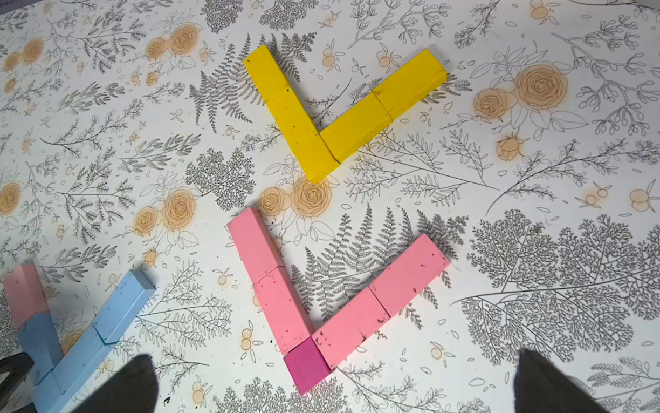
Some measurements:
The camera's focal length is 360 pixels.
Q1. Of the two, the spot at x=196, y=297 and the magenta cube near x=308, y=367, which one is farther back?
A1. spot at x=196, y=297

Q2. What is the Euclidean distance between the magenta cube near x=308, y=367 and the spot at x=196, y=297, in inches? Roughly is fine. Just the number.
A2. 5

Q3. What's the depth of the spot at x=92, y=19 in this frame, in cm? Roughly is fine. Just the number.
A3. 48

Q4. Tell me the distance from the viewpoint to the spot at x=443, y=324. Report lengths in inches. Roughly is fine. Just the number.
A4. 12

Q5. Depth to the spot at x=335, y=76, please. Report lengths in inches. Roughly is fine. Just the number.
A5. 14

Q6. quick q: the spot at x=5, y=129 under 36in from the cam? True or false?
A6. True.

